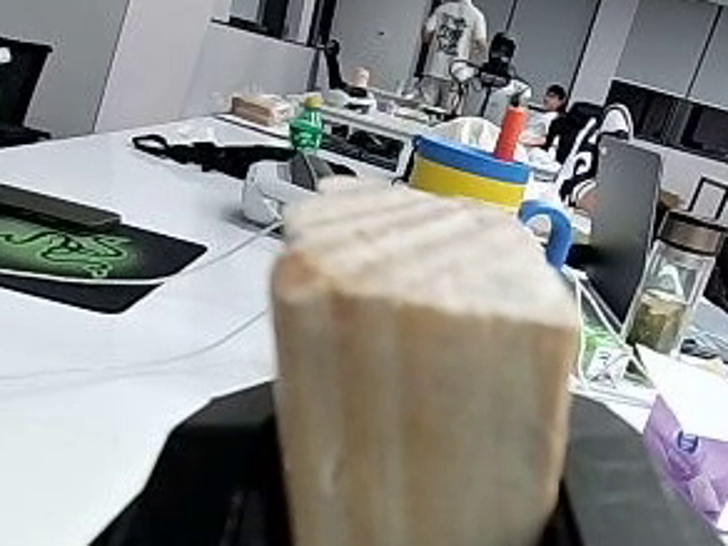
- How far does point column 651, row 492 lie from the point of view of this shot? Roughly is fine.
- 6 centimeters
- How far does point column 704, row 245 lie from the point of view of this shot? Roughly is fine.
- 77 centimeters
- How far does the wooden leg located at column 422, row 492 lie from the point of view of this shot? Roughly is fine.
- 6 centimeters
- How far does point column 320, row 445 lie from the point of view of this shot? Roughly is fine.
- 6 centimeters
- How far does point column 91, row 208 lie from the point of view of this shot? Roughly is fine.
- 89 centimeters
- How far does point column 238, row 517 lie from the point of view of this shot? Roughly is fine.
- 6 centimeters
